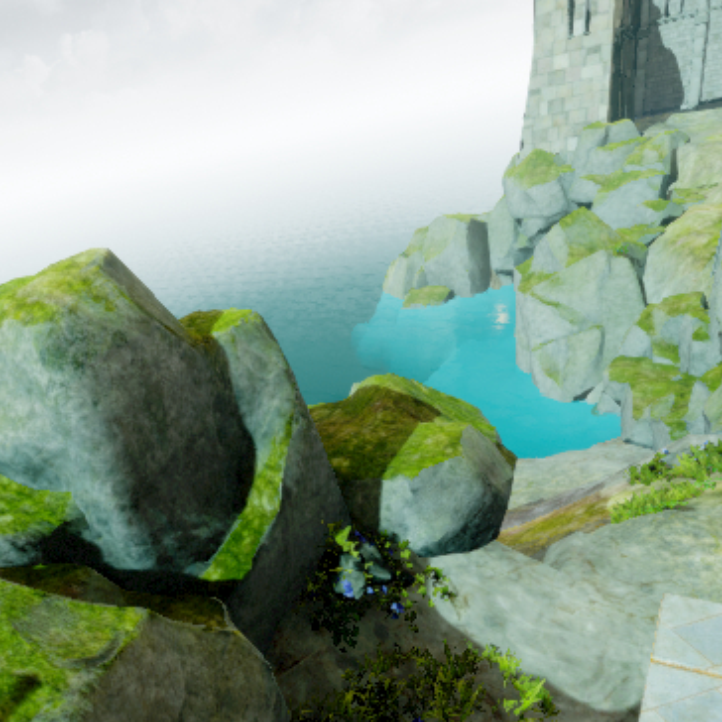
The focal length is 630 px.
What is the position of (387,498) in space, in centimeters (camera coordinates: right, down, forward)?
(31, 178, 798)

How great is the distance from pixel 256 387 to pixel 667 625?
5.36 m

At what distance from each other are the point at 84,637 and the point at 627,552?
24.9 feet

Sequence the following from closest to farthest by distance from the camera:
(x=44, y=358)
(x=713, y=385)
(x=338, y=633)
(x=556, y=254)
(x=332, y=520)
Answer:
(x=44, y=358) < (x=338, y=633) < (x=332, y=520) < (x=713, y=385) < (x=556, y=254)

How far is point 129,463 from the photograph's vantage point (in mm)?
5470

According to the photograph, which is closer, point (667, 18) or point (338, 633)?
point (338, 633)

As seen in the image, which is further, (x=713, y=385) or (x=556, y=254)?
(x=556, y=254)

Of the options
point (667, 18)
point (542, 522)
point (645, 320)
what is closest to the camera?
point (542, 522)

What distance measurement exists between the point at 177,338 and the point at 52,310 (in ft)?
4.05

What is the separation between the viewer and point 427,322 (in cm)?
5060

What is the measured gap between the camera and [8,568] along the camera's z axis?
15.8ft

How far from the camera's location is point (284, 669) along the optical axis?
6.29 m

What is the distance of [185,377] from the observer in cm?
616

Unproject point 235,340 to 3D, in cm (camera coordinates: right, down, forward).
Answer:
(-137, -19, 676)

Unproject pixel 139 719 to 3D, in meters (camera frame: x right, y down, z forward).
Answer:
(-1.27, 2.06, 3.24)

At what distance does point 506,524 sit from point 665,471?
7.57 m

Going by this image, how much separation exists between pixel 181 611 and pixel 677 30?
210ft

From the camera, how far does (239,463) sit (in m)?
6.69

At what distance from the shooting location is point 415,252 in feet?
178

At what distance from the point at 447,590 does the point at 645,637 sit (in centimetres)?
225

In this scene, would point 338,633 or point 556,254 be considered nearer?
point 338,633

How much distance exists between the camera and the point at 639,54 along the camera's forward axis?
58495 millimetres

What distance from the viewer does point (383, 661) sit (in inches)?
256
